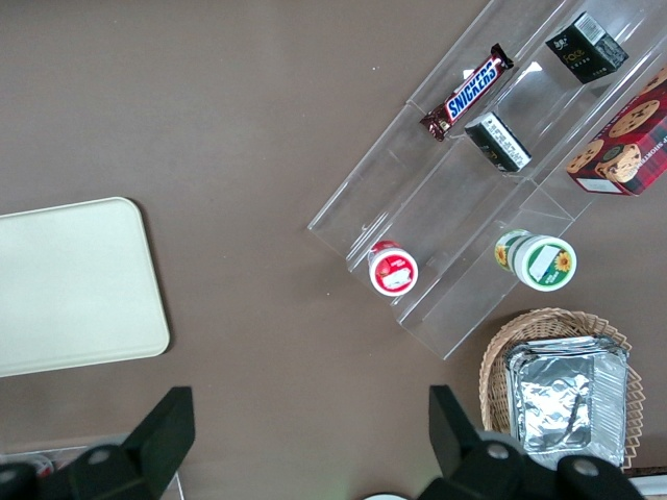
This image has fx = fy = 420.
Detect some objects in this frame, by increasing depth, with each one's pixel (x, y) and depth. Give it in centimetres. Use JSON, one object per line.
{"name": "small black box", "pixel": [488, 131], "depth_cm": 42.2}
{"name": "chocolate bar", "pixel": [438, 122], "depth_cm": 49.7}
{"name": "clear plastic tray", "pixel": [444, 203], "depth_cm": 60.7}
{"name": "round wicker basket", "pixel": [549, 323], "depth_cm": 62.8}

